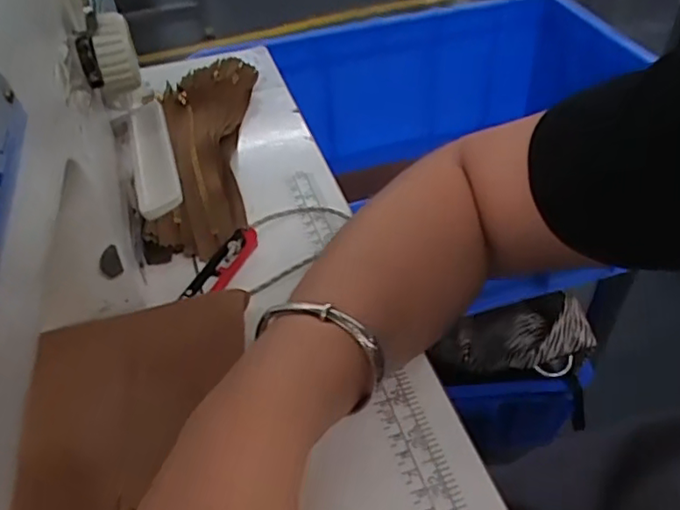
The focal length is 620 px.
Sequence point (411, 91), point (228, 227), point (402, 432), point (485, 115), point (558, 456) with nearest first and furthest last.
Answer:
point (402, 432)
point (228, 227)
point (558, 456)
point (411, 91)
point (485, 115)

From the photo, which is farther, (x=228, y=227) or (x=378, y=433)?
(x=228, y=227)

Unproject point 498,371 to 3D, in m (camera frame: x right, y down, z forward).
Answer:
(0.205, 0.150, 0.802)

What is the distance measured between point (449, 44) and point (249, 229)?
0.59m

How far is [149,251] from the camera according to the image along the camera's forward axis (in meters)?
0.40

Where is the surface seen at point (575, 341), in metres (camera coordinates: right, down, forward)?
(0.293, 0.108, 0.772)

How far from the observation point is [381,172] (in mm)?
866

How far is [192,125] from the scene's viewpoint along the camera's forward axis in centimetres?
48.3

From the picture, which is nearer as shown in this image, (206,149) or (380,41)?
(206,149)

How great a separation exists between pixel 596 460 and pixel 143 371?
35.2 centimetres

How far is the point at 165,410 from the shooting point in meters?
0.30

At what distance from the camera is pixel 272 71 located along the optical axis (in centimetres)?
54.2

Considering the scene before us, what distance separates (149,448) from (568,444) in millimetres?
336

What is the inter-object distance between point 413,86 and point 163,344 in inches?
28.26

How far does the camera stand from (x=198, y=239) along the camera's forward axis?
0.41 meters

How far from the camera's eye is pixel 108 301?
1.038 feet

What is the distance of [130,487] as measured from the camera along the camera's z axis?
0.930 ft

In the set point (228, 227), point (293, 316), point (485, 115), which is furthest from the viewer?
point (485, 115)

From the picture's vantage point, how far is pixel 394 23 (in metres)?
0.79

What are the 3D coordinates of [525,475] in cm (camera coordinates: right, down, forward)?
(14.0, 16.7, 46.9)

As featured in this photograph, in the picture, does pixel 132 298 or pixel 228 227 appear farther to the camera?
pixel 228 227

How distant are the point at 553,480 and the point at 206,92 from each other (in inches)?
15.95

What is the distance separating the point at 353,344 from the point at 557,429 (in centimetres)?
67.9
